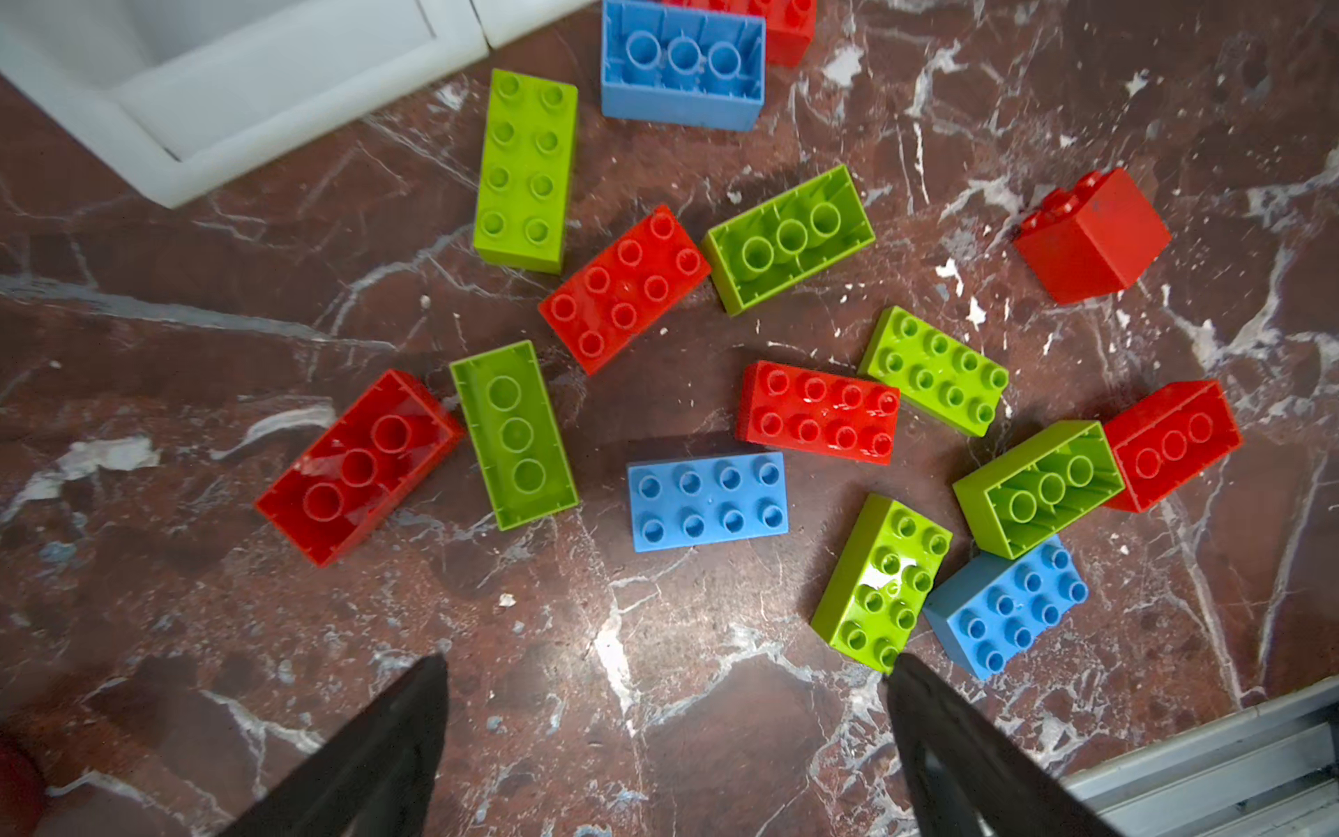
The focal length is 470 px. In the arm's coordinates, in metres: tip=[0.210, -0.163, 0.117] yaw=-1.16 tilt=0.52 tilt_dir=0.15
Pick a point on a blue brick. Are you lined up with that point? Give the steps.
Blue brick: pixel (706, 499)
Going straight down, the gripper lands at: (625, 551)
Offset right in the image ~ 0.031 m
Offset up in the image ~ 0.023 m
Image right, in the arm's axes = (cos(yaw), sin(yaw)) = (cos(-1.16), sin(-1.16)) = (0.399, -0.917)
Image up, in the arm's axes = (-sin(yaw), cos(yaw)) = (0.917, 0.399)
Move = offset right * image right + offset up * image up = 0.031 * (0.399, -0.917) + 0.023 * (0.917, 0.399) = (0.033, -0.019) m
Target = tip + move = (0.210, -0.163) + (0.033, -0.019) = (0.243, -0.182) m
Length of the move = sqrt(0.033**2 + (-0.019)**2) = 0.038 m
Lined up (within 0.02 m)? 0.038 >= 0.02, so no
